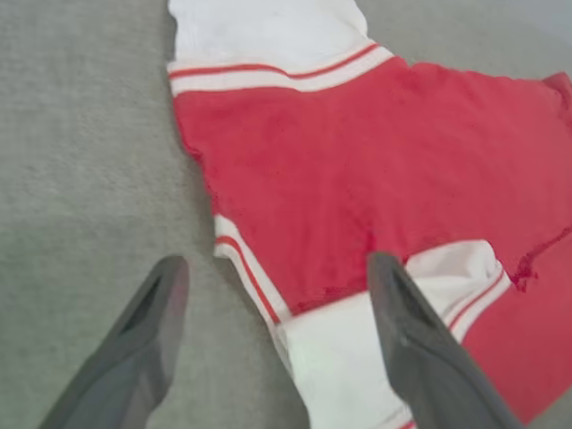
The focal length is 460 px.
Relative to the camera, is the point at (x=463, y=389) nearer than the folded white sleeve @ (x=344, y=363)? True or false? true
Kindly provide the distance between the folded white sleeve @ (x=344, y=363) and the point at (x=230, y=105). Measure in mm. about 134 millimetres
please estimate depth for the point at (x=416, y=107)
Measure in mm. about 310 millimetres
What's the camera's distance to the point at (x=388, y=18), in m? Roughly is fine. about 0.35 metres
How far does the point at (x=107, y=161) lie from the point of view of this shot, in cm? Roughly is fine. about 19 centimetres
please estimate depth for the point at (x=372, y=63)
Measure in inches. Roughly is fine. about 12 inches
